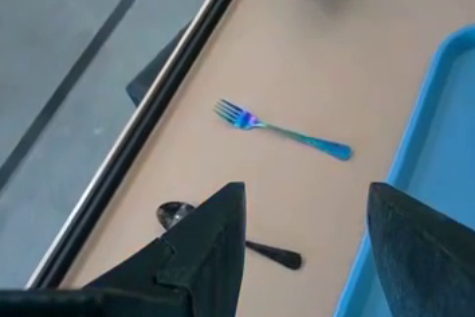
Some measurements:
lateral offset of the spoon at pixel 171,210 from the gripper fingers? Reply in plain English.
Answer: To line the gripper up with the spoon at pixel 171,210, it needs to move 12.3 centimetres left.
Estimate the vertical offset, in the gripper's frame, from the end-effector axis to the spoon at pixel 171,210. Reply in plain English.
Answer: In the eye-in-hand camera, the up/down gap between the gripper's aim and the spoon at pixel 171,210 is 20.7 centimetres down.
